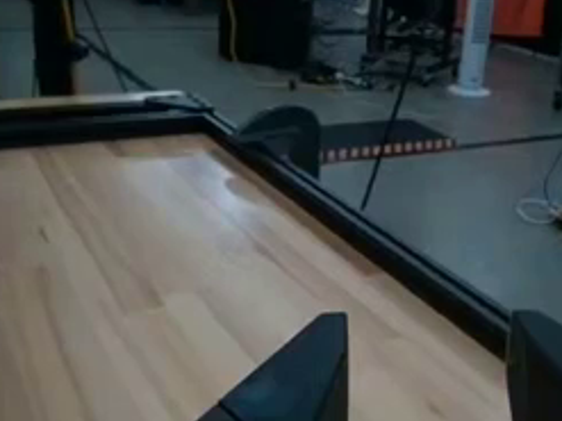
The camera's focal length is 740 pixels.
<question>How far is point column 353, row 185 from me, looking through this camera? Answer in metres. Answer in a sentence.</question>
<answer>The estimated depth of point column 353, row 185 from the camera is 2.80 m.</answer>
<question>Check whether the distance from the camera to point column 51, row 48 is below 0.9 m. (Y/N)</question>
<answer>N.</answer>
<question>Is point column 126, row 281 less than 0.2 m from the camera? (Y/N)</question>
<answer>N.</answer>
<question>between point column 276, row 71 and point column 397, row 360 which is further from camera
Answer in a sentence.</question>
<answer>Between point column 276, row 71 and point column 397, row 360, the more distant from the lens is point column 276, row 71.</answer>
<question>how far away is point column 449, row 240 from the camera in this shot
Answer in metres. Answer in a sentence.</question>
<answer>The distance between the lens and point column 449, row 240 is 2.42 m.</answer>
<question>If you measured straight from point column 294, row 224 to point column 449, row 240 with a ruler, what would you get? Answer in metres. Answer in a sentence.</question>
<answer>A straight line from point column 294, row 224 to point column 449, row 240 would be 1.90 m long.</answer>
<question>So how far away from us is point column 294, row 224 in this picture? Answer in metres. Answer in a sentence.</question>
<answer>The estimated depth of point column 294, row 224 from the camera is 0.60 m.</answer>
